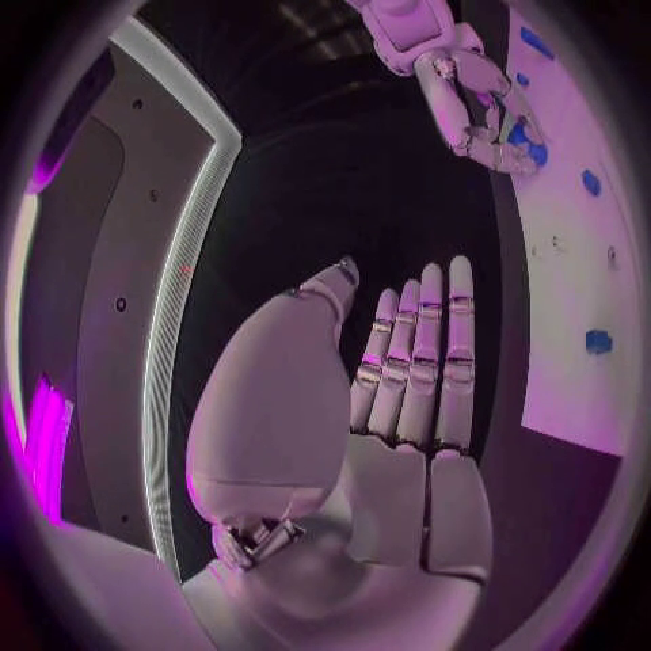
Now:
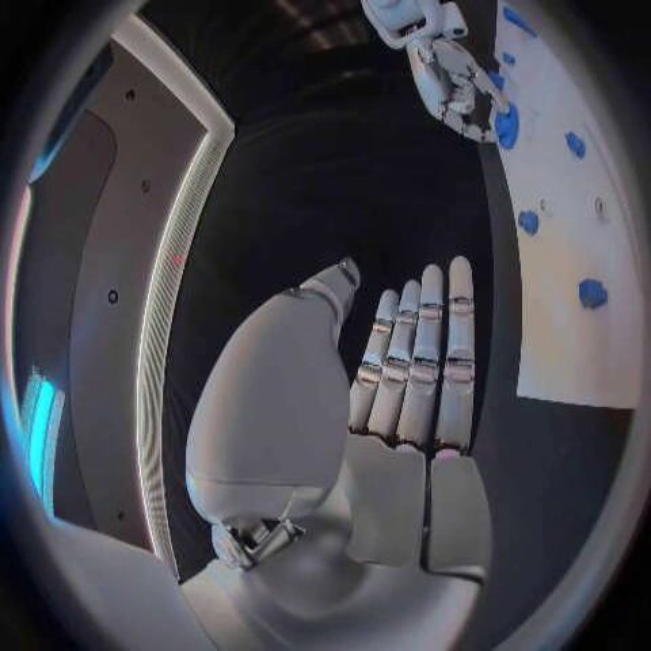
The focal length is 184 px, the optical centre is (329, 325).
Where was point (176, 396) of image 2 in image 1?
[183, 403]
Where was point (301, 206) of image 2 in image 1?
[309, 221]
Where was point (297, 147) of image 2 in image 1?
[305, 159]
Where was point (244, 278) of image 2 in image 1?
[252, 291]
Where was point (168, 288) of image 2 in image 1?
[176, 296]
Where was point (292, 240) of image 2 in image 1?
[300, 256]
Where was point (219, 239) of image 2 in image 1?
[227, 250]
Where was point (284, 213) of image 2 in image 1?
[292, 227]
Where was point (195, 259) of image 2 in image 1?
[204, 269]
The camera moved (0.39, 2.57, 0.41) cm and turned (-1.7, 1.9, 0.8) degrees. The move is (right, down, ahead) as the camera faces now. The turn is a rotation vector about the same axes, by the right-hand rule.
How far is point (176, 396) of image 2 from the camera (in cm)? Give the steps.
Same point in image 1: (183, 403)
Lens distortion: too large to triangulate
Depth by eye ~ 80.7 cm
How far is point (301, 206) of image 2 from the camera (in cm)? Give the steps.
Same point in image 1: (309, 221)
Lens distortion: too large to triangulate
Depth by eye ~ 63.4 cm
